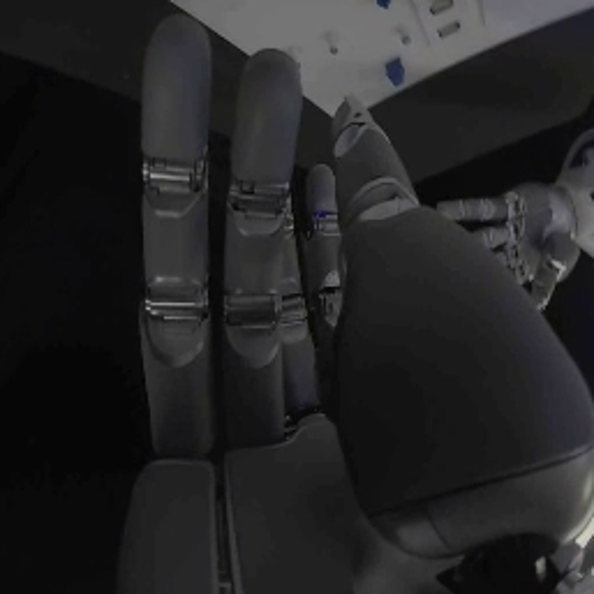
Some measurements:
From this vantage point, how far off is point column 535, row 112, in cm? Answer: ~43.2 cm.
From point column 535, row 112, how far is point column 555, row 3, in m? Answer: ~0.308 m.
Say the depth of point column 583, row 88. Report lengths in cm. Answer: ~34.9 cm.
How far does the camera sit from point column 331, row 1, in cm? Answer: ~22.0 cm.
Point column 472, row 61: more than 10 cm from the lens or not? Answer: Yep.
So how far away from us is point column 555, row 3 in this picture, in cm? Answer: ~18.9 cm.
